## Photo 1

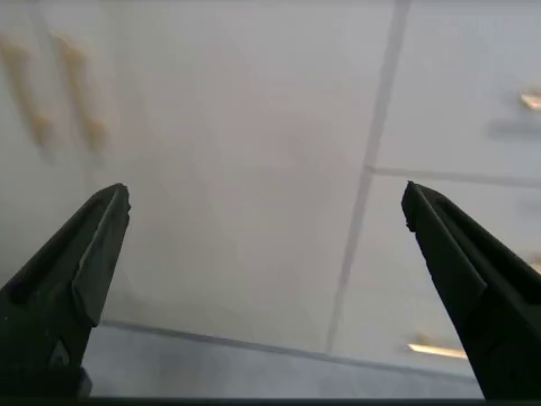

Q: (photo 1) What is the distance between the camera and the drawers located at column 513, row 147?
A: ~0.499 m
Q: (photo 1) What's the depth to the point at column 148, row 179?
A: ~0.598 m
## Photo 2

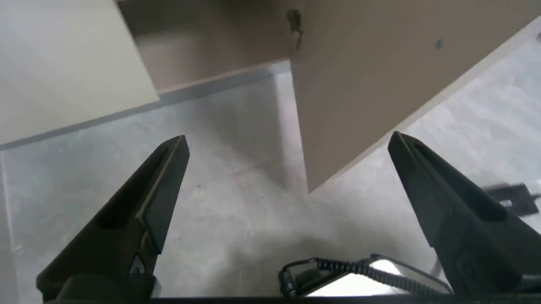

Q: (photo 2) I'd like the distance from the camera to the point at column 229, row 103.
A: ~0.787 m
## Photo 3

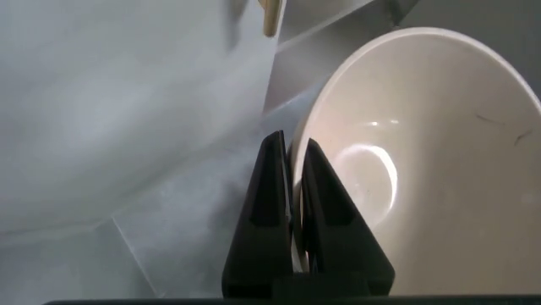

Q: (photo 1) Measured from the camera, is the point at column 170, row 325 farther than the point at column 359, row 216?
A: yes
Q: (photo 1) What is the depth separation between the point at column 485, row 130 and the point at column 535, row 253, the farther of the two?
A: ~0.119 m
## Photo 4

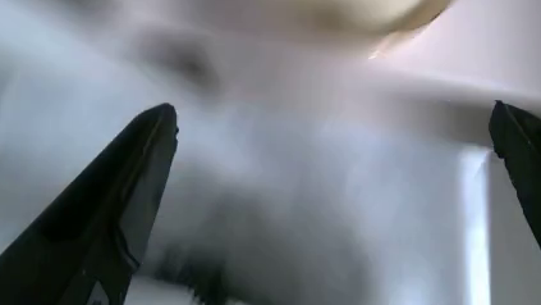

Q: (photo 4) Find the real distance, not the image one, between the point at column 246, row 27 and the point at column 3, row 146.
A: ~0.660 m
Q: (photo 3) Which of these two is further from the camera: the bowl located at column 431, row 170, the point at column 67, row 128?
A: the point at column 67, row 128
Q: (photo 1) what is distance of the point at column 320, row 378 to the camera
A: ~0.774 m
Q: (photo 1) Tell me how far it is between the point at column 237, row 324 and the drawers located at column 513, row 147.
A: ~0.622 m
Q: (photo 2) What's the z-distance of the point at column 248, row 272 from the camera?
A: ~0.671 m
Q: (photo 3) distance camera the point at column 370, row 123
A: ~0.175 m
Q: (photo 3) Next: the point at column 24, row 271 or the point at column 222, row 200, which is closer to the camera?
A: the point at column 24, row 271
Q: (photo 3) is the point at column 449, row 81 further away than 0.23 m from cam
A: no
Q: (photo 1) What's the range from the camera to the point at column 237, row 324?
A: ~0.836 m
